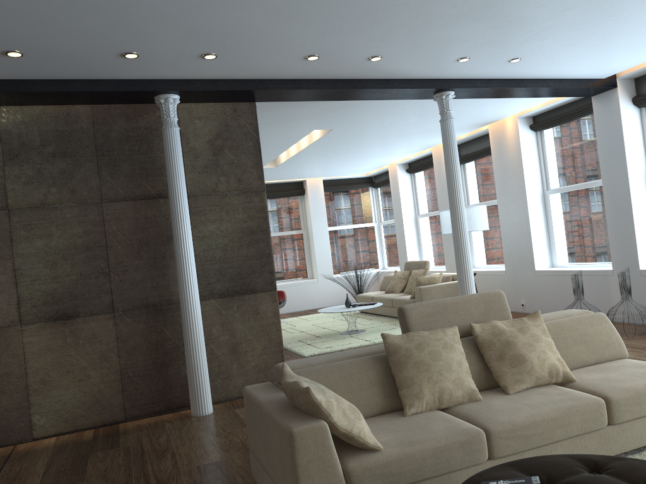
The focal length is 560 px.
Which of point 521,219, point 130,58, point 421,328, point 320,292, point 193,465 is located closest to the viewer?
point 421,328

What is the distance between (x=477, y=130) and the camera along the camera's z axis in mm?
9347

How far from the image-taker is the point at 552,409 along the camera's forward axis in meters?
2.96

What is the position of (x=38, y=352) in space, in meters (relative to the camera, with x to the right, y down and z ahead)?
(-2.46, 0.96, 4.84)

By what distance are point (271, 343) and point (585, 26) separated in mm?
4047

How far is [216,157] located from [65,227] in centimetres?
151

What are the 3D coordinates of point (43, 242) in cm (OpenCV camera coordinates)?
(-245, 1, 490)

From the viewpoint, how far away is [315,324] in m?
10.0

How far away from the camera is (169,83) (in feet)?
16.1

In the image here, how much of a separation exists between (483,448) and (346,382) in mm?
804

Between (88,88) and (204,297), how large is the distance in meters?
2.11

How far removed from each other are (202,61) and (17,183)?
6.40 feet

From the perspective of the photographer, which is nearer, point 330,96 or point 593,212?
point 330,96

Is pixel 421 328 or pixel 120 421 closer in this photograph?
pixel 421 328

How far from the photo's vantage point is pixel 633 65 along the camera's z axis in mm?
6251

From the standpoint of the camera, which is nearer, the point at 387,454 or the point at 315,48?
the point at 387,454

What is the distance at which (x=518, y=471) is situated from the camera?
231cm

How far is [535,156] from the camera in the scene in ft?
27.9

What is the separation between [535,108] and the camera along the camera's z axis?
26.4ft

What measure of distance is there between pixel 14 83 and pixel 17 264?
151 centimetres

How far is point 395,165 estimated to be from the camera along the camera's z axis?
1213 centimetres

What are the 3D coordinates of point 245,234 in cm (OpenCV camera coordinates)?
(-77, -7, 552)

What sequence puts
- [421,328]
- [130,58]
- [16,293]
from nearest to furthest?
[421,328]
[130,58]
[16,293]
